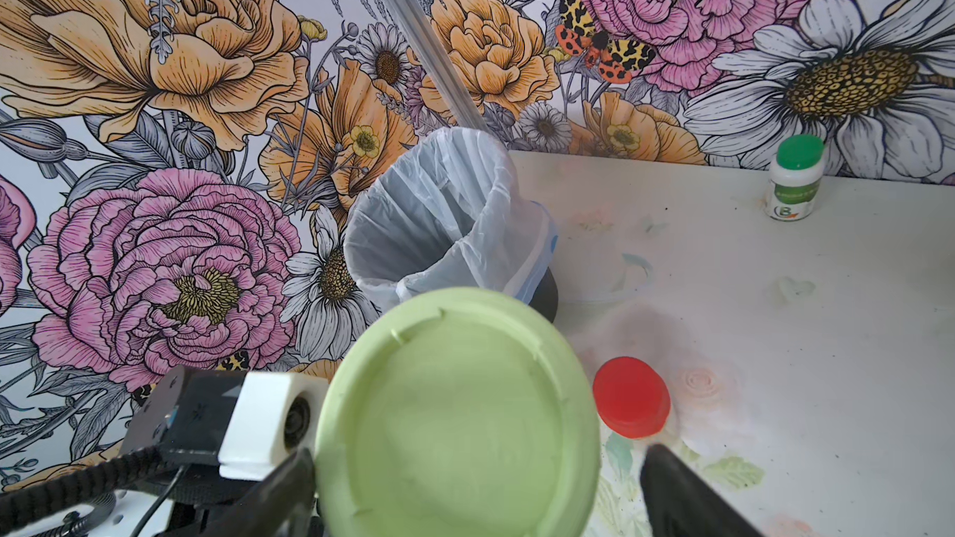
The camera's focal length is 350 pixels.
To push the pale green lid at (458,421) toward the red lid at (631,397), should I put my hand on the right or left side of the pale green lid at (458,421), as seen from the camera?
Answer:
left
If the red lid at (631,397) and the pale green lid at (458,421) were towed in a line straight toward the camera, would the pale green lid at (458,421) be in front?
Answer:
yes
If the pale green lid at (458,421) is handed over to where the red lid at (631,397) sits, which way does it travel in the image, right or left?
Answer:
right
